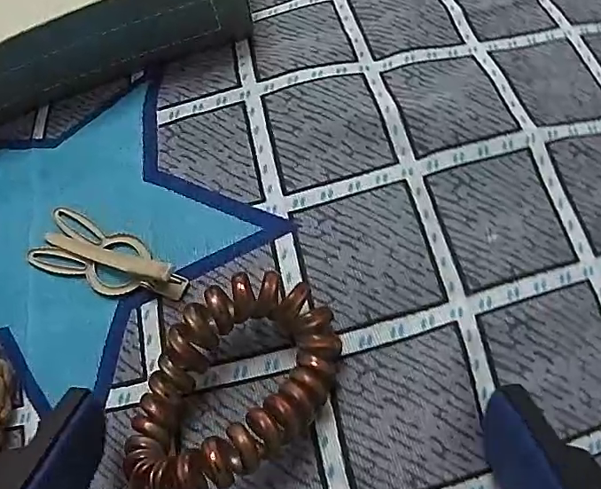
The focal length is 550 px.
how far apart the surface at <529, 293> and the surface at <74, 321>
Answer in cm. 12.3 centimeters
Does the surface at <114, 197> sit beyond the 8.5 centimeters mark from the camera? yes
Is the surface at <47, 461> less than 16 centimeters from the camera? yes
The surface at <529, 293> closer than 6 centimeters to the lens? no
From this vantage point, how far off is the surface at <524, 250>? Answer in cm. 13.6 centimeters
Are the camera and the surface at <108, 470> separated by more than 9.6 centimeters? yes
